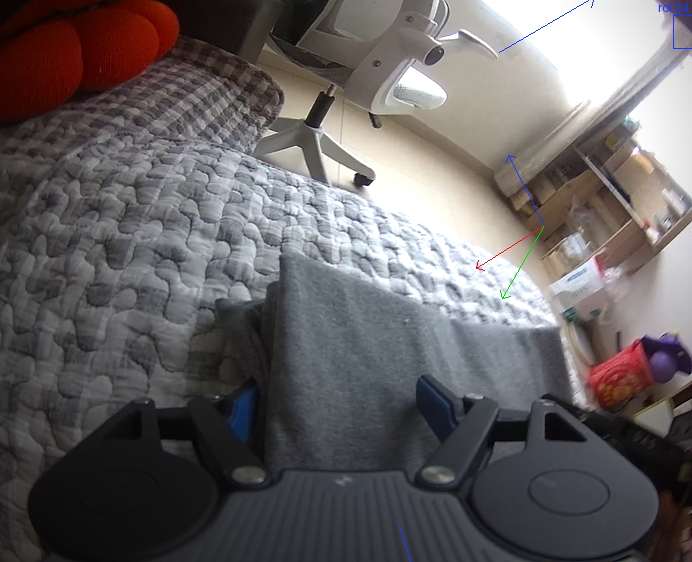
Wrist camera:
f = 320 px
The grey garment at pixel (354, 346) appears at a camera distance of 17.0 cm.
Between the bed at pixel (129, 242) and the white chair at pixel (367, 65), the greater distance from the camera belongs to the white chair.
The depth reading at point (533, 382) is 23.6 cm.
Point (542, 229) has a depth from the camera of 208.4 cm.
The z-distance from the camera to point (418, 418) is 16.1 cm.
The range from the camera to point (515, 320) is 33.2 cm.
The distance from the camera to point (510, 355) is 23.7 cm.
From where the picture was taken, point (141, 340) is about 14.0 cm away.
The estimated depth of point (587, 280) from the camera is 142.3 cm.
